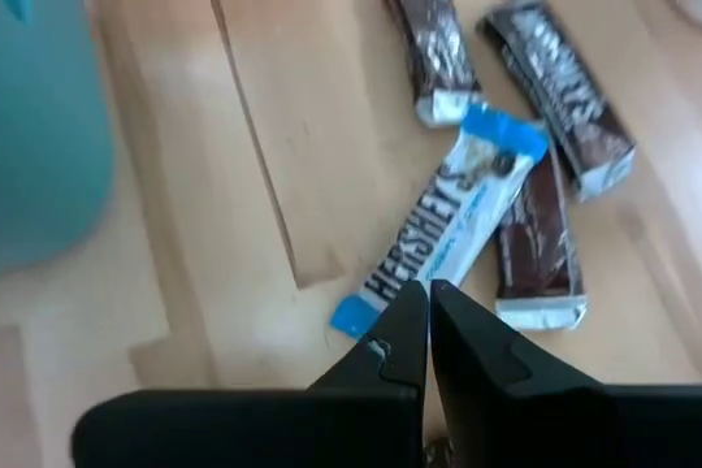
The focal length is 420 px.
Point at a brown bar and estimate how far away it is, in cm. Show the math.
Position in the image: (520, 26)
Endpoints: (536, 108), (591, 76)
Apparent size = √((591 − 536)² + (108 − 76)²) = 64 px
True size ≈ 2.4 cm
Depth = focal length × true size / apparent size = 420 × 2.4 / 64 = 15.8 cm
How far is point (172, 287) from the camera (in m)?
0.143
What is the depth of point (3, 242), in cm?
10.7
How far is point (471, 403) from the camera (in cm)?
7.3
